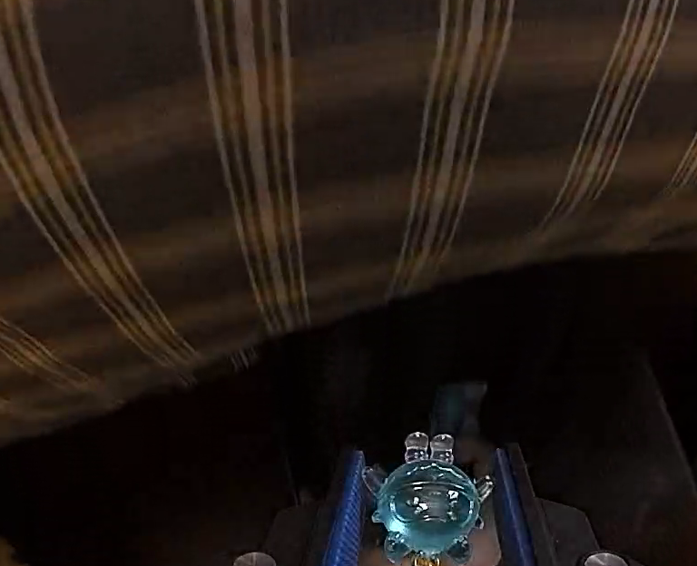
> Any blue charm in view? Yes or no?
yes
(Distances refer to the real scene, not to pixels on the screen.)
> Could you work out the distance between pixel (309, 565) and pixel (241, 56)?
The distance of pixel (309, 565) from pixel (241, 56) is about 8.1 cm.
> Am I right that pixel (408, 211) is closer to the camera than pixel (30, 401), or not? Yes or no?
yes
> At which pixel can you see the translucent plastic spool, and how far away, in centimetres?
I'd need a view that shows the translucent plastic spool, and this one doesn't.
